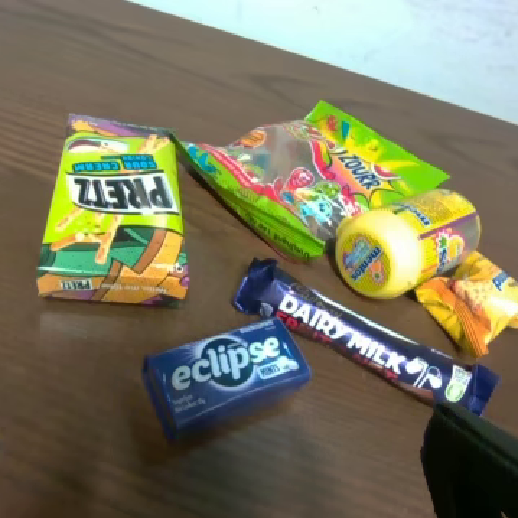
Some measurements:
For the fingertips to be even with the green Pretz box at 113,214, the arm must advance 17.9 cm.
The camera depth at the blue eclipse tin at 224,378 is 22.2 cm.
Between the yellow packet at 478,300 and the Dairy Milk bar at 361,344, the closer to the fingers is the Dairy Milk bar.
Distance from the fingertips to the gummy bag at 296,172: 27.4 cm.
With the gripper as reference, the green Pretz box at 113,214 sits to the left.
